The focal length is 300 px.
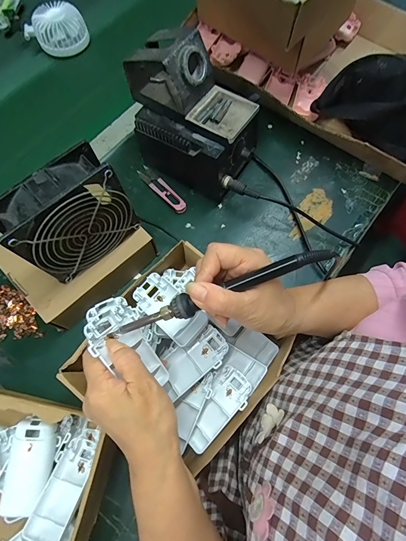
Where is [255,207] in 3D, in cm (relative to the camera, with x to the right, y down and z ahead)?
(8.2, -9.5, 47.3)

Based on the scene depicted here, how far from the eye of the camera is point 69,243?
33.1 cm

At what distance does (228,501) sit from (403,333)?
0.301 meters

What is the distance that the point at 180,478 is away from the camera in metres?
0.251

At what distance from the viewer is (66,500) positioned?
311 mm

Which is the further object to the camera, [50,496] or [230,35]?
[230,35]

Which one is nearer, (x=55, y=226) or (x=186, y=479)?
(x=186, y=479)

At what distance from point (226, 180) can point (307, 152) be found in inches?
6.51

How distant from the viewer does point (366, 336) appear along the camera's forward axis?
0.269 m

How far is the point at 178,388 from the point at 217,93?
1.253 ft

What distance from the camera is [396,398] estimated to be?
204 mm

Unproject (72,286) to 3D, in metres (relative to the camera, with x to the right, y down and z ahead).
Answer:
(-0.160, 0.021, 0.381)

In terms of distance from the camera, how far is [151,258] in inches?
17.31

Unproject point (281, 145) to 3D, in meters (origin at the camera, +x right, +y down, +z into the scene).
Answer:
(0.134, -0.208, 0.521)

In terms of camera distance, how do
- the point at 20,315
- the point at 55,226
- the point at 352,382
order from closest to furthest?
1. the point at 352,382
2. the point at 55,226
3. the point at 20,315

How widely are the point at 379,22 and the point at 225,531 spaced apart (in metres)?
0.879

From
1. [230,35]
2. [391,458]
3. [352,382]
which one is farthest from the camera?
[230,35]

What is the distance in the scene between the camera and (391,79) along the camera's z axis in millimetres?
424

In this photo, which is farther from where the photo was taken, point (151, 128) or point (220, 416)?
point (151, 128)

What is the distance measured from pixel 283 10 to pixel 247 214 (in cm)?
25.0

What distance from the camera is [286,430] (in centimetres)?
25.6

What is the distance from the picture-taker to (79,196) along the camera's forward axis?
0.297 meters

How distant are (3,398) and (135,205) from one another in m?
0.301
